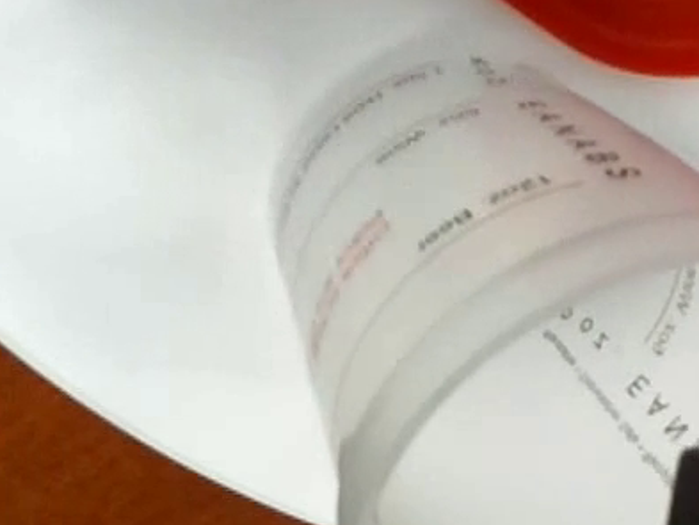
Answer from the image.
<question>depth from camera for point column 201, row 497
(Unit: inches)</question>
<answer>Somewhere near 51.3 in.</answer>
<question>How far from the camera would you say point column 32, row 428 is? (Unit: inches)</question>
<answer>47.9 in.</answer>
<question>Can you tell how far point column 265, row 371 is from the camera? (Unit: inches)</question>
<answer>Close to 12.8 in.</answer>
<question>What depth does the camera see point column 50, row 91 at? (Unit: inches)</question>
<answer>About 11.1 in from the camera.</answer>
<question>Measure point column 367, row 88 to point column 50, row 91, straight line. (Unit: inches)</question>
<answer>About 2.7 in.</answer>
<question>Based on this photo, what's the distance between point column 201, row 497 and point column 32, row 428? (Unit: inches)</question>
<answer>7.6 in</answer>
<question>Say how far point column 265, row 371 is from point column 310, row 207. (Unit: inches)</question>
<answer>The distance is about 2.6 in.</answer>
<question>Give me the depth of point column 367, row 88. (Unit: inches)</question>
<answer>That's 11.5 in.</answer>
